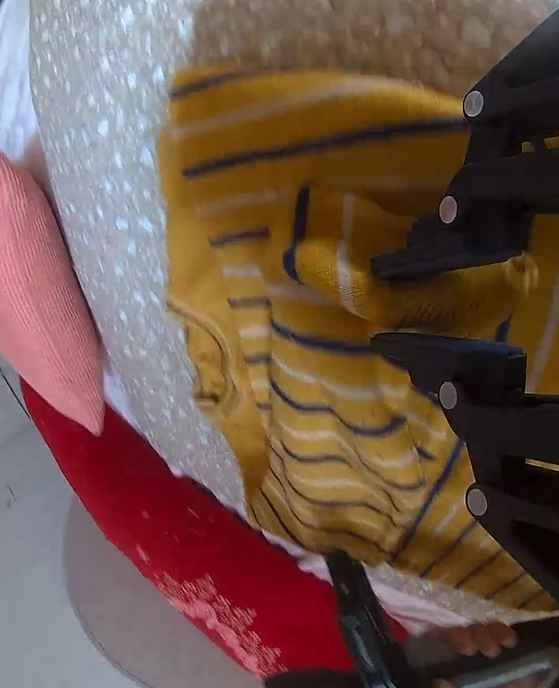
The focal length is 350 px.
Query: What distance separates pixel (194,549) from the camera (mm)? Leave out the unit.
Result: 505
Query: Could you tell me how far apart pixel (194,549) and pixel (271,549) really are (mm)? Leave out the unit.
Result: 131
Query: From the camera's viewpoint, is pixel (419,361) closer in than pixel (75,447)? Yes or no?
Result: Yes.
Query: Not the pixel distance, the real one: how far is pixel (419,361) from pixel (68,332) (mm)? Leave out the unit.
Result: 438
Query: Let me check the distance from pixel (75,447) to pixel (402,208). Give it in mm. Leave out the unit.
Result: 819
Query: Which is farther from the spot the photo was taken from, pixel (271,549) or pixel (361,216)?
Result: pixel (271,549)
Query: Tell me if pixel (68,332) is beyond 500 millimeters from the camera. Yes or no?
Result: No.
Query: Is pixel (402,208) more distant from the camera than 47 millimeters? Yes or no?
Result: Yes.
